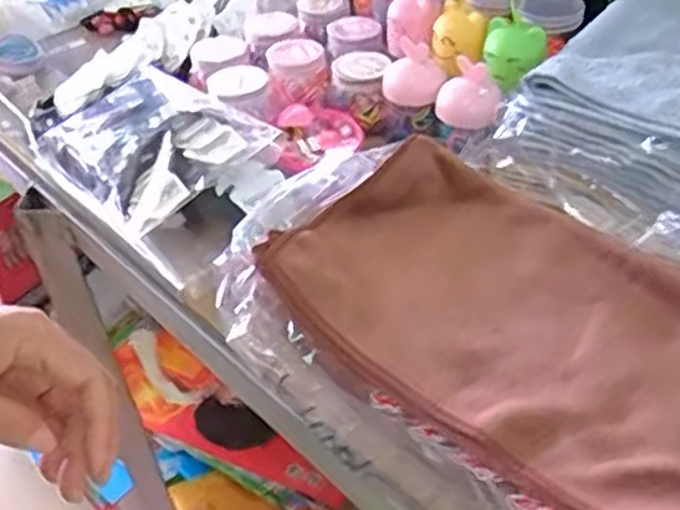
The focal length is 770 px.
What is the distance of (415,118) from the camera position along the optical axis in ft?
2.09

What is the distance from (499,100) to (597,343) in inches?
8.49

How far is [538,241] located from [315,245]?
15.2 centimetres

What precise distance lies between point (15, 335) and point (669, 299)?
14.40 inches

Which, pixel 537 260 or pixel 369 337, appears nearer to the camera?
pixel 369 337

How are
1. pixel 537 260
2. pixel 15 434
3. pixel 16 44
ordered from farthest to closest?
pixel 16 44 → pixel 537 260 → pixel 15 434

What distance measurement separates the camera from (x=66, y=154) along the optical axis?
64.0cm

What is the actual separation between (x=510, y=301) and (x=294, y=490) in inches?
23.48

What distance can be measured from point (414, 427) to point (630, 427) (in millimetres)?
114

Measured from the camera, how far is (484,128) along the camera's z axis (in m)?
0.58

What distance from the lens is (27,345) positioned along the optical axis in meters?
0.35

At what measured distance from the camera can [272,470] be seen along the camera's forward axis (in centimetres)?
102.2

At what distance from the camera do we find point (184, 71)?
739mm

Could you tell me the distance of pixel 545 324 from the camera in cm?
46.8

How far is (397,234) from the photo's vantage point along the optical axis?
0.54 meters

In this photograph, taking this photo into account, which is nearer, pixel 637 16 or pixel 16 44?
pixel 637 16

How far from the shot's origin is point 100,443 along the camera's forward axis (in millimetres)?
354

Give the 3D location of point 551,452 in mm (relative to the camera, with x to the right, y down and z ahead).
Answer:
(108, 101, 398)

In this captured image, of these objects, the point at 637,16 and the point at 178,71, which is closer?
the point at 637,16

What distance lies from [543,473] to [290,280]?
18.7cm

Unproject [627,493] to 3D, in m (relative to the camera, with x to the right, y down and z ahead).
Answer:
(0.138, 0.114, 0.373)

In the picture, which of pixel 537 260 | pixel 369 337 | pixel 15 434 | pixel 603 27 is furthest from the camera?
pixel 603 27

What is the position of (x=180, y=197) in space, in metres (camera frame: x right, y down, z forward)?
(-0.120, -0.044, 0.579)
